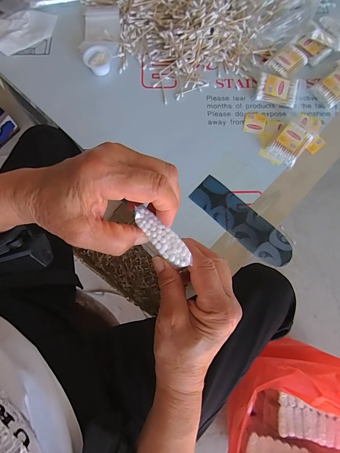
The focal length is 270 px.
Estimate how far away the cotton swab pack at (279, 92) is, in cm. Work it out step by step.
Opposite edges: (257, 85), (296, 94)
Real size ≈ 7.8 cm
Size in the image = √((296 − 257)² + (94 − 85)²) = 40 px
Depth = focal length × real size ÷ size in the image = 270 × 7.8 ÷ 40 = 52.6 cm
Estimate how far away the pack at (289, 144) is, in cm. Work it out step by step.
Opposite edges: (302, 127), (275, 160)
Real size ≈ 7.8 cm
Size in the image = √((302 − 275)² + (160 − 127)²) = 43 px
Depth = focal length × real size ÷ size in the image = 270 × 7.8 ÷ 43 = 49.0 cm
